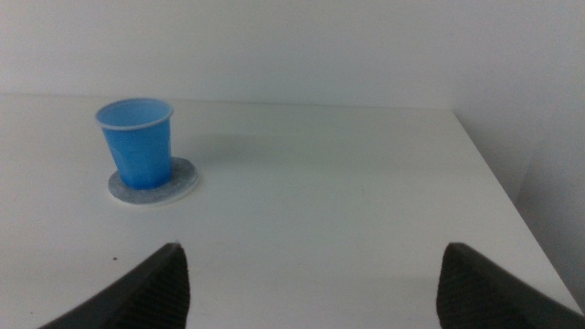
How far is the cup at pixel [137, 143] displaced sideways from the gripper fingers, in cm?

From here, 15.0 centimeters left.

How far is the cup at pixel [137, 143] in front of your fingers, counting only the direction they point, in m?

Roughly 0.264 meters.

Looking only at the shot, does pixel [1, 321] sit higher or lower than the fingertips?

In the shot, pixel [1, 321] appears lower than the fingertips.

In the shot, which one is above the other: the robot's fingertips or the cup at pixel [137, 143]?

In the shot, the cup at pixel [137, 143] is above the robot's fingertips.

